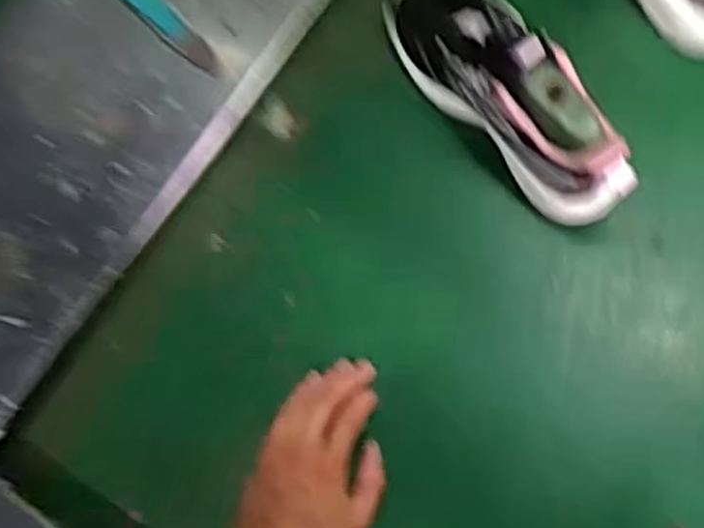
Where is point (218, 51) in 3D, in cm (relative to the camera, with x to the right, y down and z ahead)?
(-11.0, -17.8, 65.1)

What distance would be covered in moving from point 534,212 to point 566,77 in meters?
0.133

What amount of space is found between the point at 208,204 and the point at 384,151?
154 mm

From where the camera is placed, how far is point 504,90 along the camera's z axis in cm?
53.2

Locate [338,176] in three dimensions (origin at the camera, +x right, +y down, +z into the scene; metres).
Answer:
(-0.009, -0.075, 0.659)

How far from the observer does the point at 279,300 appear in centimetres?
63.7

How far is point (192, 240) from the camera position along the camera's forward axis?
0.630 metres

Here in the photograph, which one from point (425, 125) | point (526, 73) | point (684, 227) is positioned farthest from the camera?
point (425, 125)

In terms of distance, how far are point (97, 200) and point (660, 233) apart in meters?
0.450

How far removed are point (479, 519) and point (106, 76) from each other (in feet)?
1.532

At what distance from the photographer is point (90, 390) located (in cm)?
62.5

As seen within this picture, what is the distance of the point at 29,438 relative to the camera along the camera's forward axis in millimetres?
609

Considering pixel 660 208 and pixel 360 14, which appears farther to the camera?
pixel 360 14

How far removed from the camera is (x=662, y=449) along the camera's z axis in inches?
22.25

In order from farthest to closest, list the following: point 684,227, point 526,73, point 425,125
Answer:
point 425,125 > point 684,227 > point 526,73

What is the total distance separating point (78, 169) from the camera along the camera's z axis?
0.638 meters

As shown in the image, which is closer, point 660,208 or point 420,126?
point 660,208

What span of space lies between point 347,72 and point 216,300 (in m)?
0.222

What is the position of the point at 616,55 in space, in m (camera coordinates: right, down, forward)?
(0.232, -0.183, 0.645)

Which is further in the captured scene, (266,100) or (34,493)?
(266,100)

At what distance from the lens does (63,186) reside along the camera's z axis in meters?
0.626

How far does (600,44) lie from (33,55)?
1.582ft

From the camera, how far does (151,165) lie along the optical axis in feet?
2.109
